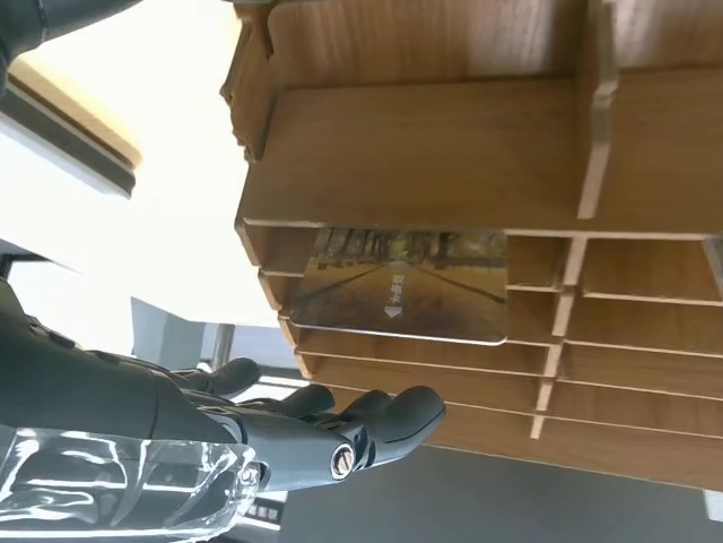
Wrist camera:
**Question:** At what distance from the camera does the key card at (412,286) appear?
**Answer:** It's roughly 145 mm from the lens.

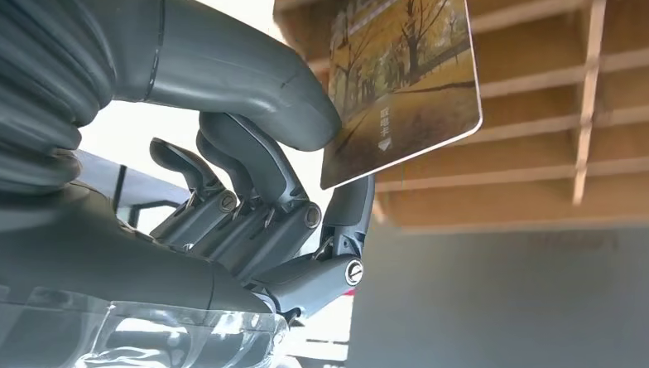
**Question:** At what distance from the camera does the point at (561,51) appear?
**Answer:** It's roughly 139 mm from the lens.

